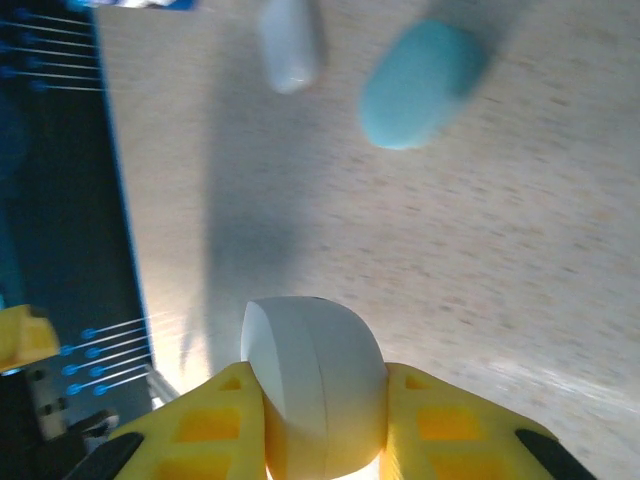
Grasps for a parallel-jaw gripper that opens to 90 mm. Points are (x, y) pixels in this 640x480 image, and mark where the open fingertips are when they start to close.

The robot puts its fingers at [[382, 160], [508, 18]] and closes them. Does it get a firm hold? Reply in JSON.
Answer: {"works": true}

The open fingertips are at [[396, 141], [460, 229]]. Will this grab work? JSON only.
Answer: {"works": false, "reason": "finger_hits_object"}

